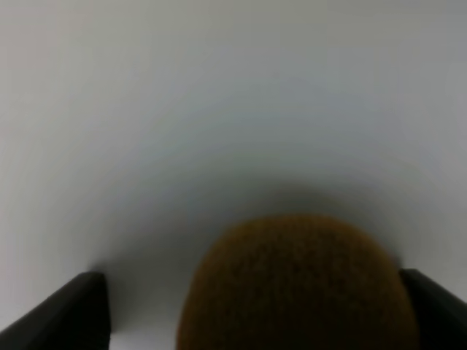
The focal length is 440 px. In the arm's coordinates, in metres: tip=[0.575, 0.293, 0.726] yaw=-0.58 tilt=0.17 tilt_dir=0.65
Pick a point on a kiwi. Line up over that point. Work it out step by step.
Kiwi: pixel (292, 292)
Going straight down, the gripper lands at: (249, 285)
Gap right in the image ≈ 0.007 m
Gap up in the image ≈ 0.011 m
Image right, in the arm's axes = (cos(yaw), sin(yaw)) = (cos(-0.58), sin(-0.58)) = (0.836, -0.548)
Image up, in the arm's axes = (-sin(yaw), cos(yaw)) = (0.548, 0.836)
Move = gap right * image right + gap up * image up = 0.007 * (0.836, -0.548) + 0.011 * (0.548, 0.836) = (0.012, 0.005) m
Target = tip + move = (0.575, 0.293) + (0.012, 0.005) = (0.587, 0.298) m
Distance to move = sqrt(0.012^2 + 0.005^2) = 0.013 m
Already lined up (within 0.02 m)? 0.013 < 0.02, so yes
